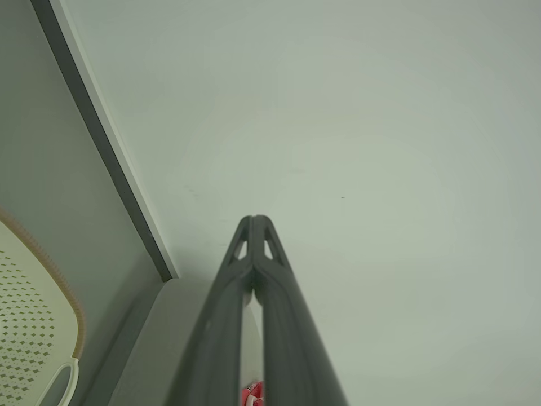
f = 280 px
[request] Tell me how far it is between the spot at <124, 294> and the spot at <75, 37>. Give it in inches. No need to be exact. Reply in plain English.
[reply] The distance separating the spot at <124, 294> and the spot at <75, 37> is roughly 25 inches.
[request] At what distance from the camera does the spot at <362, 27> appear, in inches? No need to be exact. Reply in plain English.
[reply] Looking through the camera, the spot at <362, 27> is about 21 inches away.
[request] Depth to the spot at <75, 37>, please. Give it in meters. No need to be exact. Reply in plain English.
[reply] From the lens, the spot at <75, 37> is about 0.54 meters away.
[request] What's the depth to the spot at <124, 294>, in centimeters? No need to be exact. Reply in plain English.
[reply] The camera sees the spot at <124, 294> at a depth of 73 centimeters.
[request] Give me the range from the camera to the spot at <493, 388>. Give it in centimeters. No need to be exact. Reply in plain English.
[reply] The spot at <493, 388> lies at roughly 97 centimeters from the camera.
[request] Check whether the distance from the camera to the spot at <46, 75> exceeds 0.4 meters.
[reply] yes
